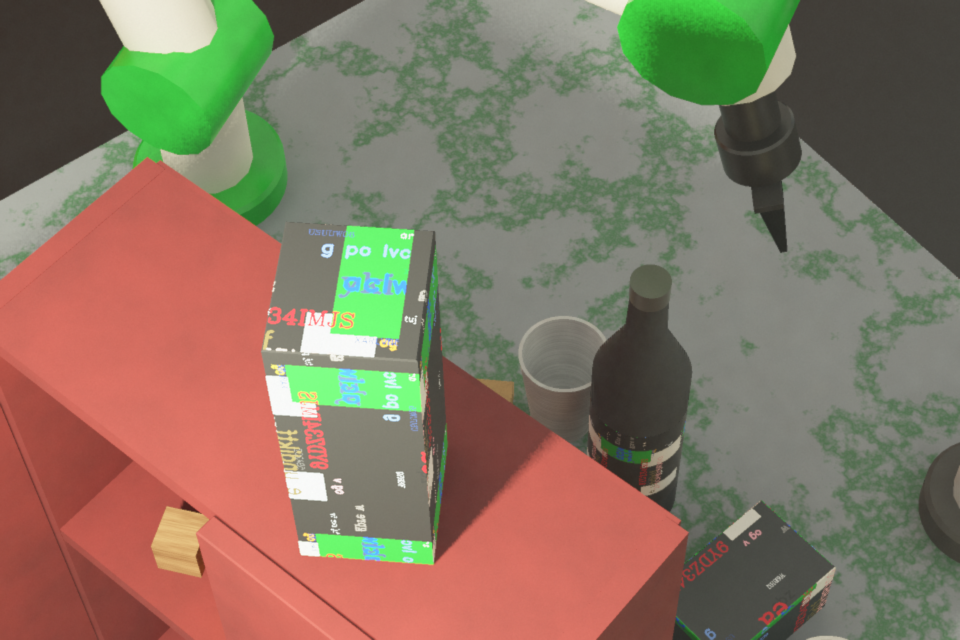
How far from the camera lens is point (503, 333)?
1.699 metres

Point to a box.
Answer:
[359,389]

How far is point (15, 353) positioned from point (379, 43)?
34.47 inches

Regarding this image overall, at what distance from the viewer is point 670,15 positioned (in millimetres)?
1283

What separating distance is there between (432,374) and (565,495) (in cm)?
14.3

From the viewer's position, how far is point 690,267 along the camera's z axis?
5.701ft

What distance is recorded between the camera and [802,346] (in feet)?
5.533

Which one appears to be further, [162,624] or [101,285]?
[162,624]

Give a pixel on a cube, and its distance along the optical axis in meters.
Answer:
[179, 542], 1.260 meters

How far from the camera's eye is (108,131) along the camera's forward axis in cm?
265.5

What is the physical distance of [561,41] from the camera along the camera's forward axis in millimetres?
1898

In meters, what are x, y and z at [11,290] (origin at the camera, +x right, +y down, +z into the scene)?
(-0.274, -0.017, 1.118)

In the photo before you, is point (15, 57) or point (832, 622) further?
point (15, 57)

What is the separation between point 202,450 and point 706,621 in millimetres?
546

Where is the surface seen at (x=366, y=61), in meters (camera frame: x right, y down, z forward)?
(-0.112, -0.255, 1.887)

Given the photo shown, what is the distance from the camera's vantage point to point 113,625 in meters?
1.443

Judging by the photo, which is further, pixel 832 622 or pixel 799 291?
pixel 799 291

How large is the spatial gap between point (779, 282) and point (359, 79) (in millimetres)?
462

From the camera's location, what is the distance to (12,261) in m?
1.754
